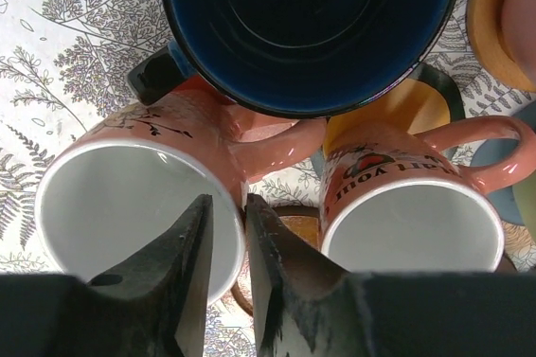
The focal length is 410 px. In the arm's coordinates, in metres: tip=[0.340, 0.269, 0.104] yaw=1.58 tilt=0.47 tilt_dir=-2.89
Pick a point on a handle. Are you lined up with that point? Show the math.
Handle: at (164, 70)
Going straight down, the gripper lands at: (229, 201)
Gap right in the picture ≈ -0.025 m
Gap up in the picture ≈ 0.045 m
Picture right, in the arm's axes = (cos(yaw), sin(yaw)) = (cos(1.58), sin(1.58)) = (-0.009, 1.000)
Picture up, in the arm's axes = (-sin(yaw), cos(yaw)) = (-1.000, -0.009)
Move = gap right · picture right + gap up · picture up = -0.025 · (-0.009, 1.000) + 0.045 · (-1.000, -0.009) = (-0.045, -0.025) m
Target = tip + move = (0.340, 0.269) + (-0.045, -0.025) = (0.295, 0.244) m
Length of the move = √((-0.045)² + (-0.025)²) = 0.051 m
Lined up (within 0.02 m)? 0.051 ≥ 0.02, so no
